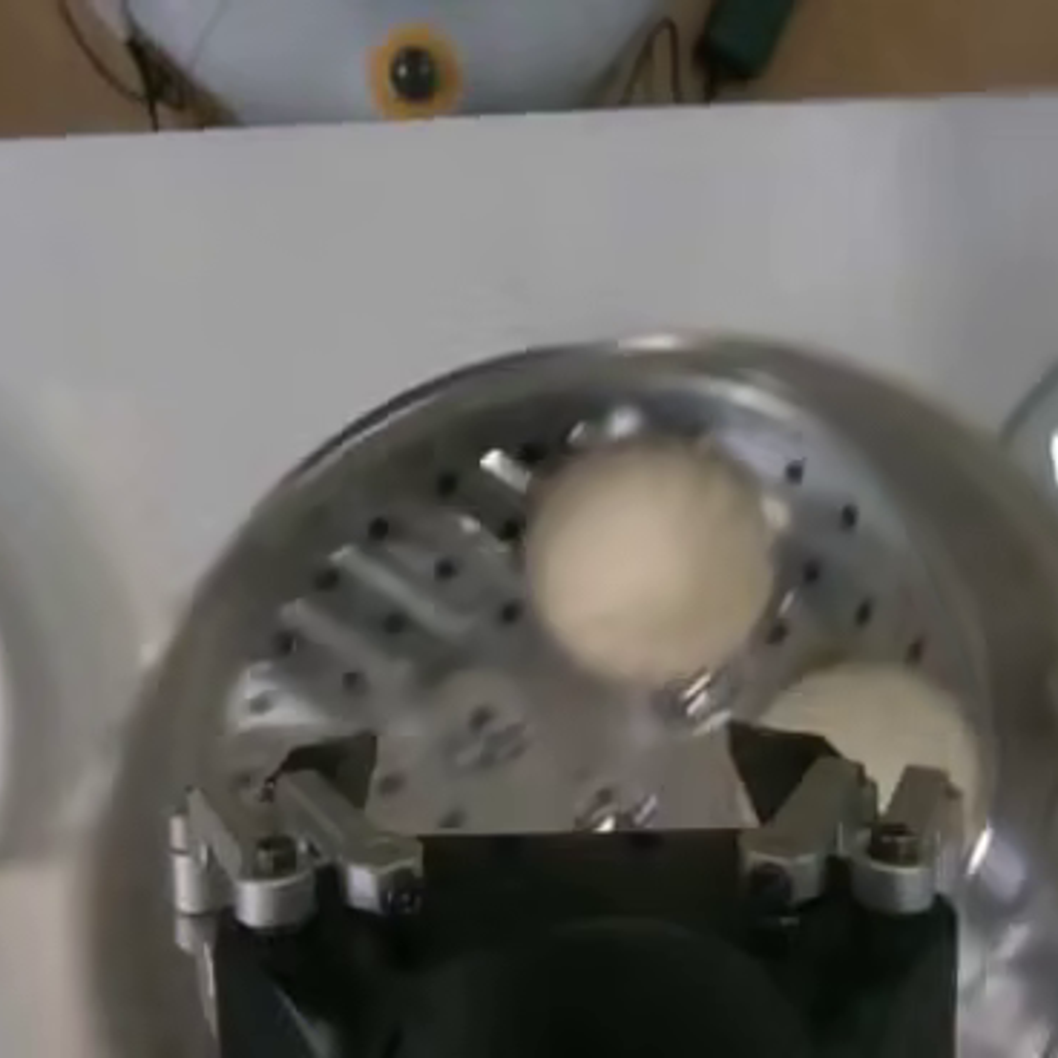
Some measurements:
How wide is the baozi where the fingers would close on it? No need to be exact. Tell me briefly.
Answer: Something like 73 mm.
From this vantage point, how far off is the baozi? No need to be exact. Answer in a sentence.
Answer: Its depth is about 259 mm.
